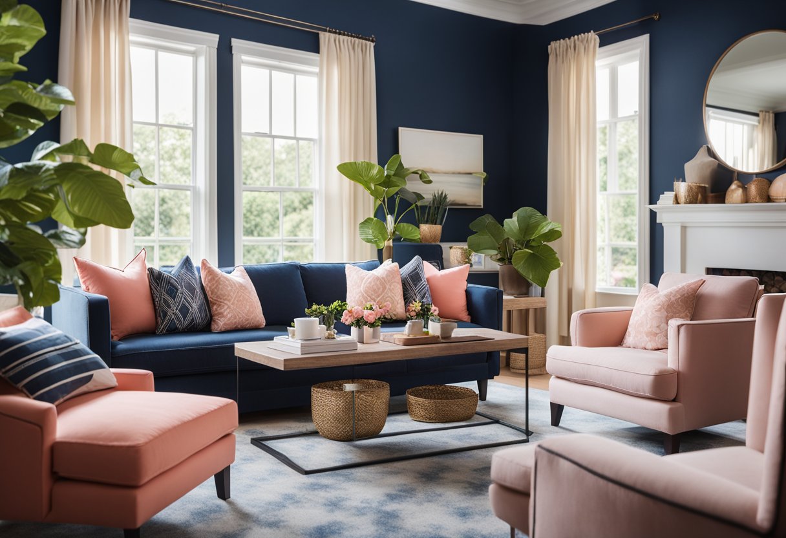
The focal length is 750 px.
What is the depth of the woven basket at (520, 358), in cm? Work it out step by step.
Opposite edges: (533, 333), (532, 375)
True size: about 33.7 cm
Size in pixels = sqrt((533 - 532)^2 + (375 - 333)^2) = 42 px
Depth = focal length * true size / size in pixels = 750 * 33.7 / 42 = 601.8 cm
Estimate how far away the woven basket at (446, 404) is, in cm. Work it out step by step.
Opposite edges: (406, 403), (478, 403)
True size: about 40.2 cm
Size in pixels = 478 - 406 = 72 px
Depth = focal length * true size / size in pixels = 750 * 40.2 / 72 = 418.8 cm
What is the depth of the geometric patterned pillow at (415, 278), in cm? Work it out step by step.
Opposite edges: (415, 256), (425, 304)
True size: about 33.9 cm
Size in pixels = sqrt((425 - 415)^2 + (304 - 256)^2) = 49 px
Depth = focal length * true size / size in pixels = 750 * 33.9 / 49 = 518.9 cm
